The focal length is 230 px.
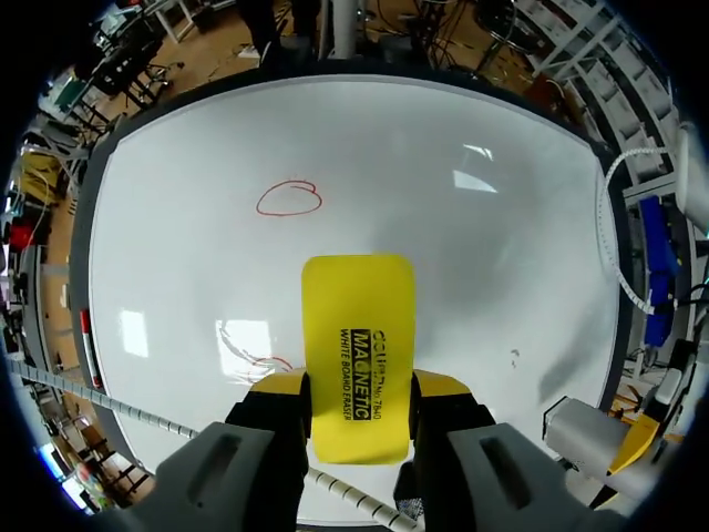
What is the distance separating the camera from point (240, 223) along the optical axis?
0.190 metres

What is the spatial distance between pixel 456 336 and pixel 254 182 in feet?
0.772

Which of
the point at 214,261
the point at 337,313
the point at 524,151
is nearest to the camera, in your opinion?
the point at 337,313

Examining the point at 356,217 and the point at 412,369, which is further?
the point at 356,217

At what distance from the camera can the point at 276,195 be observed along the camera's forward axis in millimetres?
192

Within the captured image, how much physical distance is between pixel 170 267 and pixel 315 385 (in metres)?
0.208

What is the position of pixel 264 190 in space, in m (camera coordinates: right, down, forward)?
(-0.088, -0.074, 0.192)

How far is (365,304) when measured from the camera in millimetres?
90

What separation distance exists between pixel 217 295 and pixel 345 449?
0.171 meters

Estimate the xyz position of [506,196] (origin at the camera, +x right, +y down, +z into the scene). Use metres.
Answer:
(0.155, -0.079, 0.203)

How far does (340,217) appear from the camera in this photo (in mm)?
194

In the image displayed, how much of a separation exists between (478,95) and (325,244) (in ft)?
0.889

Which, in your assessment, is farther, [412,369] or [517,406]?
[517,406]

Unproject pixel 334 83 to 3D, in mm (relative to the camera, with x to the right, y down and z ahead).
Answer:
(-29, -211, 199)

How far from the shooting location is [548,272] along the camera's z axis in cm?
20.2

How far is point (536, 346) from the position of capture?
0.198 metres

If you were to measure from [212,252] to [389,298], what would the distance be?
0.594 ft

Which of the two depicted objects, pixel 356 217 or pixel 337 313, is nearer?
pixel 337 313

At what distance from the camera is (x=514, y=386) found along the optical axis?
7.69 inches

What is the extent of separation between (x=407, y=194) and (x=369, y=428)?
0.181m

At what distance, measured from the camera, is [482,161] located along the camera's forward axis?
20.3cm

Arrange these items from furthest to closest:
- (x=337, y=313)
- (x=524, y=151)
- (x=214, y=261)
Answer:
(x=524, y=151), (x=214, y=261), (x=337, y=313)

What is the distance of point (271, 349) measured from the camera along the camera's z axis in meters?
0.187
